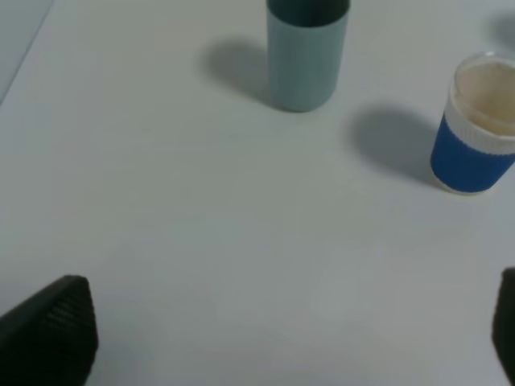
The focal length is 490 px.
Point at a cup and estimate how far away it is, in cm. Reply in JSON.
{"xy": [306, 28], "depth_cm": 35.7}
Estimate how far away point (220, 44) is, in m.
0.493
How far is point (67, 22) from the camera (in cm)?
51.6
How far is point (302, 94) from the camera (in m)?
0.422
